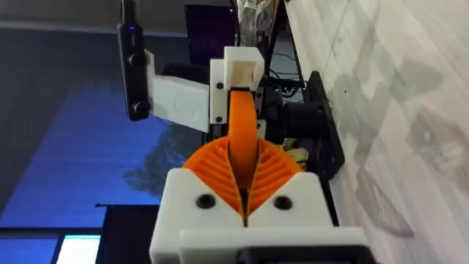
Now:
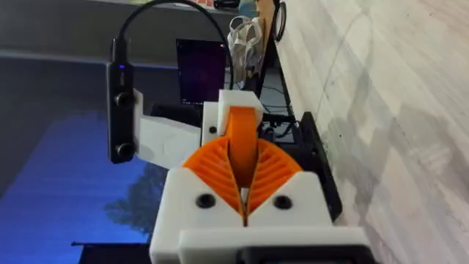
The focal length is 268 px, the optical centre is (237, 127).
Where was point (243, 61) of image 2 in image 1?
[253, 25]
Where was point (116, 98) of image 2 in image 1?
[129, 59]
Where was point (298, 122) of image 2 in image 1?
[306, 82]
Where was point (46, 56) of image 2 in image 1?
[57, 27]
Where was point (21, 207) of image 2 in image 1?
[47, 172]
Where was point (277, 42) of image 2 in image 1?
[287, 3]
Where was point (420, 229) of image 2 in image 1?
[412, 170]
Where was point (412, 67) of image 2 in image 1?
[415, 17]
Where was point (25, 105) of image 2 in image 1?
[41, 77]
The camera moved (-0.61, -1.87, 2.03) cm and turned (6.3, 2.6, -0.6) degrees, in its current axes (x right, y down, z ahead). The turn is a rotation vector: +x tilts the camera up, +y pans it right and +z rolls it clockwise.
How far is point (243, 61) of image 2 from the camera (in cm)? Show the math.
Same point in image 1: (253, 25)
Lens distortion: small
Corrected for the turn = (253, 25) rotated by (-6.3, -2.6, 0.6) degrees = (241, 58)
Shift in y = 58 − 61 = -3 px, too small to triangulate
Depth by eye ≈ 146.4 cm
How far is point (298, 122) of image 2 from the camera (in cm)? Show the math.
Same point in image 1: (306, 82)
Lens distortion: small
Corrected for the turn = (306, 82) rotated by (-6.3, -2.6, 0.6) degrees = (293, 113)
Shift in y = 113 − 122 = -9 px, too small to triangulate
Depth by eye ≈ 52.5 cm
